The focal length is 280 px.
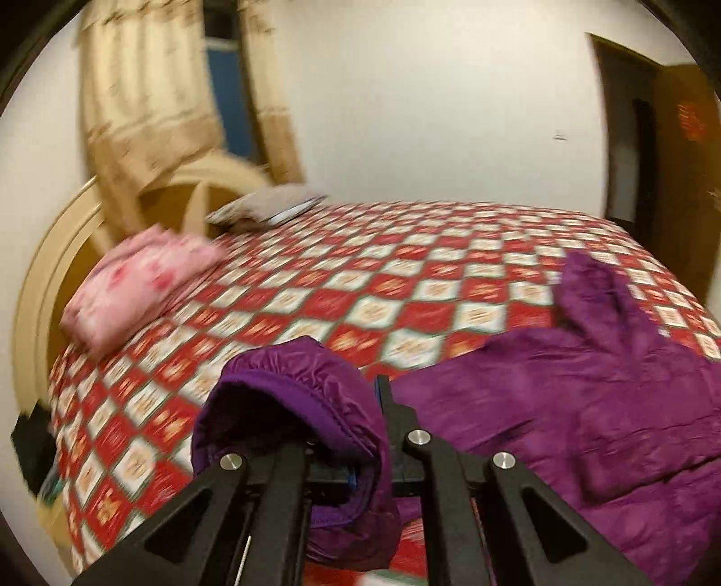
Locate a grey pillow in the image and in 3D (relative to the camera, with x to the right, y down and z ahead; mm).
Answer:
(266, 208), at (-446, -472, 1161)

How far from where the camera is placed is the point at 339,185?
2.143 metres

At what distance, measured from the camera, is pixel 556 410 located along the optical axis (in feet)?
0.775

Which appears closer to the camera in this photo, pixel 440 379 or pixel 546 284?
pixel 440 379

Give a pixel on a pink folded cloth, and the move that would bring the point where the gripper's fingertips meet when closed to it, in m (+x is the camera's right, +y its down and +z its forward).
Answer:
[144, 280], offset (-0.577, -0.116, 0.432)

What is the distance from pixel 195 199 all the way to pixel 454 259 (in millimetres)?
1216

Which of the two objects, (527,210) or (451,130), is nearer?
(527,210)

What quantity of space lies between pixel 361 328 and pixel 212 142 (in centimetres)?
140.4

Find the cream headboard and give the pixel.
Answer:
(68, 253)

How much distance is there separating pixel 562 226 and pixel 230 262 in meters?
1.226

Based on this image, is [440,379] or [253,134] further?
[253,134]

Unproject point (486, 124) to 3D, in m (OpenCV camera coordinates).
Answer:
(0.895, -1.358, 1.538)

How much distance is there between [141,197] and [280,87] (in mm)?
1249

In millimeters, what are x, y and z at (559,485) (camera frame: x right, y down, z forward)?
(181, 161, 169)

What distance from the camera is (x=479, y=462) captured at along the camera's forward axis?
63mm

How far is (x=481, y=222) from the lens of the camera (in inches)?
35.62

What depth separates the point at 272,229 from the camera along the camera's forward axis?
1.178 meters

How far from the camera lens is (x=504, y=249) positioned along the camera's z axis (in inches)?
26.34

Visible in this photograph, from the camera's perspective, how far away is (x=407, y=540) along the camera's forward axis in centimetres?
18.0

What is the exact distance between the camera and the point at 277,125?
146.4 centimetres
